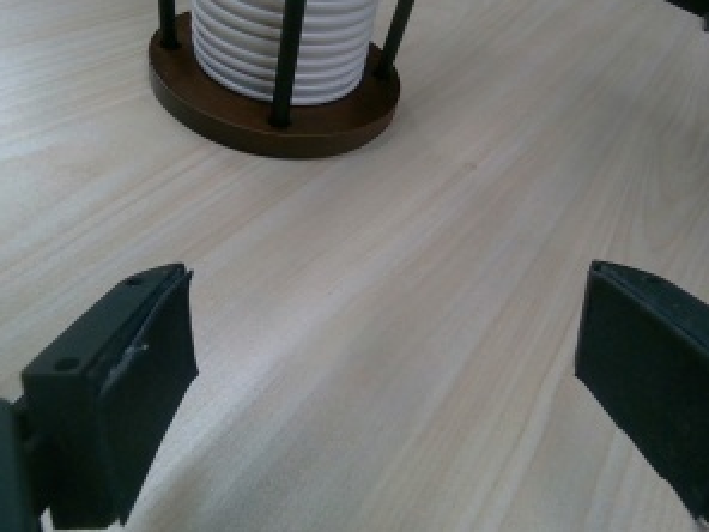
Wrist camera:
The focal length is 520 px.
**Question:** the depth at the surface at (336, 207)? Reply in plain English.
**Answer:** 18.9 cm from the camera.

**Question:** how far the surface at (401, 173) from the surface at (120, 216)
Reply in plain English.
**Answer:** Looks like 10.7 cm.

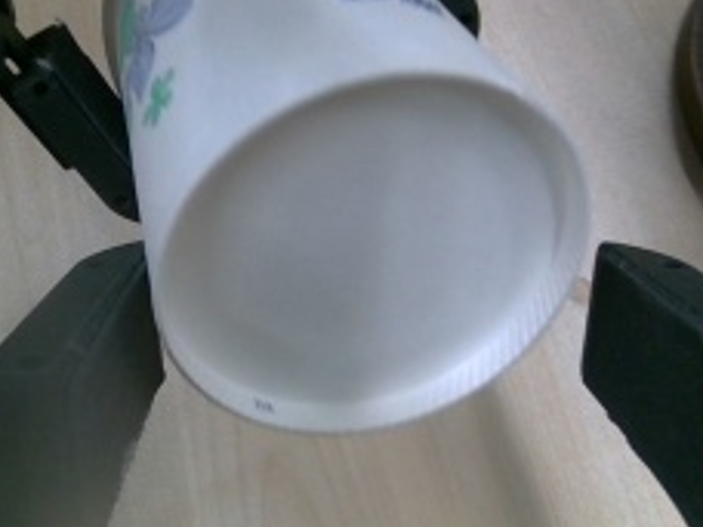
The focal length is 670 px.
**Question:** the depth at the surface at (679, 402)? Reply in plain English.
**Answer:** 9.2 cm from the camera.

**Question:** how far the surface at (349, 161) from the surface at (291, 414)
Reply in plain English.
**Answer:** Looks like 4.1 cm.

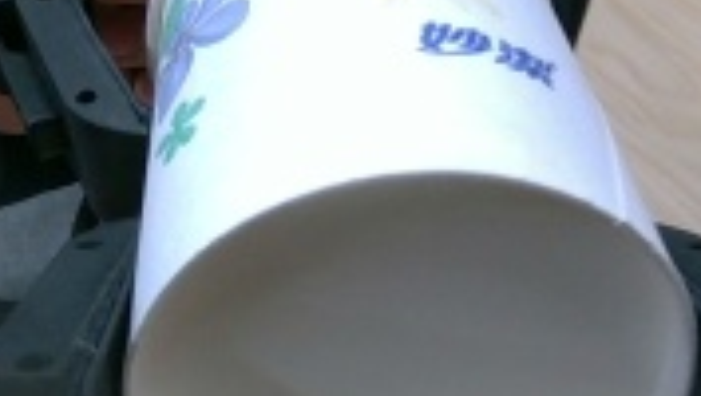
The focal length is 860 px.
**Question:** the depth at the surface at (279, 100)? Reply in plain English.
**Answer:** 7.0 cm from the camera.

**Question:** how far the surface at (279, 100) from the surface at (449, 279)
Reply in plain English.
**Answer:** Looks like 2.0 cm.

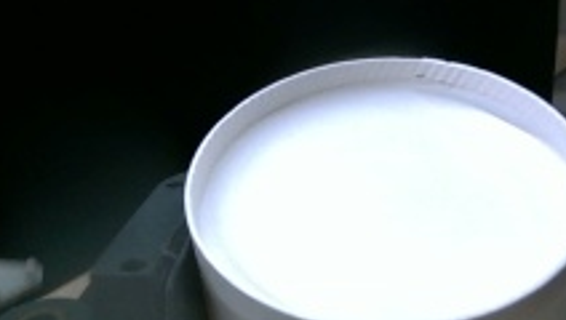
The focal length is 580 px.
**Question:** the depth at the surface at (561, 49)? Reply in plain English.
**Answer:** 204.3 cm from the camera.

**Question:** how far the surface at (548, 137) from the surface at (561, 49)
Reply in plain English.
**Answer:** Looks like 223.4 cm.

